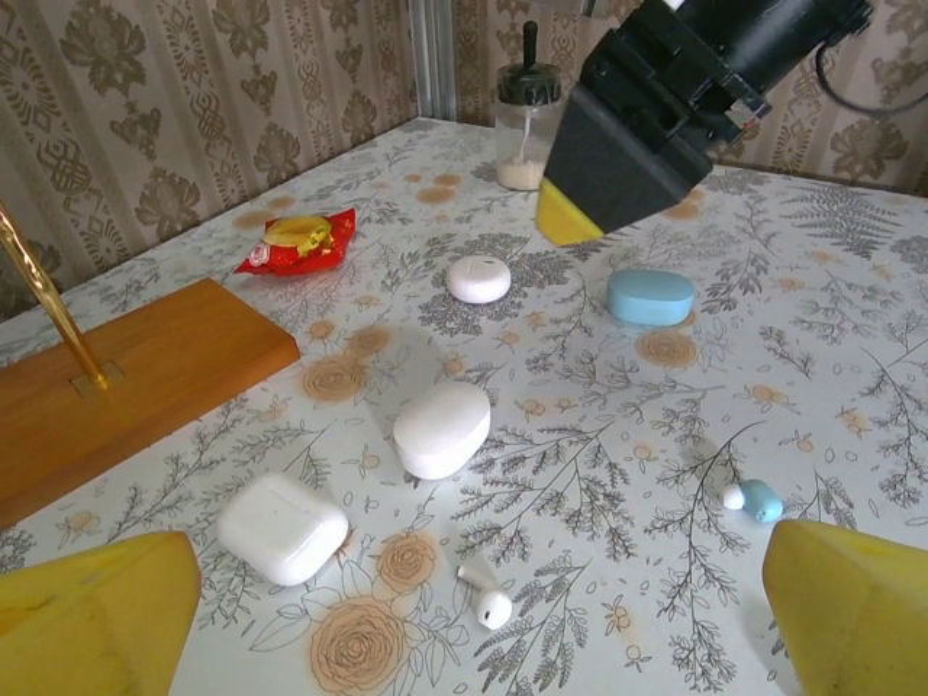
1. Which way does the white box-like case at x=283, y=529 travel if it's shoved outward, away from the photo's middle, right or left?
Left
2. Would a gripper starting at the left edge of the image have less or more risk of hitting the pale-blue earbud at x=754, y=500 than one at the right edge?
Less
3. Sliding the pale-blue earbud at x=754, y=500 toward the white earbud at x=489, y=598? Push it left or right, as the camera sees it?
Left
